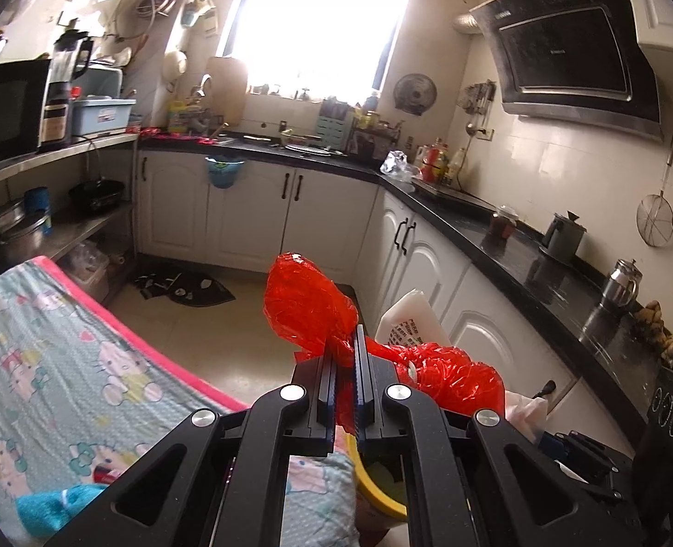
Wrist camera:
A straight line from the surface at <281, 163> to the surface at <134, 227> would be 0.87 metres long.
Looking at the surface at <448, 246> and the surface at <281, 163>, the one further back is the surface at <281, 163>.
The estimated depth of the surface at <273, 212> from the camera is 1.34 metres.
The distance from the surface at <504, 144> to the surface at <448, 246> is 0.95 metres.
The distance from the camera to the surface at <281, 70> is 1.50 metres.
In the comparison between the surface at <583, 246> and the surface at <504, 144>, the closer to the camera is the surface at <583, 246>.
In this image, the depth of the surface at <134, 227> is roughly 1.23 metres.
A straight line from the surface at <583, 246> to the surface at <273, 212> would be 1.36 metres long.
